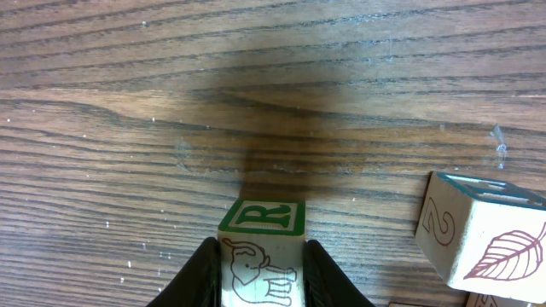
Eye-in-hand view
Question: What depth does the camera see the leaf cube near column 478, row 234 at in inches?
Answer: Close to 3.2 inches.

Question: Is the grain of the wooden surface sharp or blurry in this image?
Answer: Sharp

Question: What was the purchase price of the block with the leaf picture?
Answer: The photo cannot show that.

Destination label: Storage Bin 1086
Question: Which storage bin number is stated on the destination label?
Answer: The destination label states storage bin 1086.

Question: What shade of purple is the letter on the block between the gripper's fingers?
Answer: The letter is green, not purple.

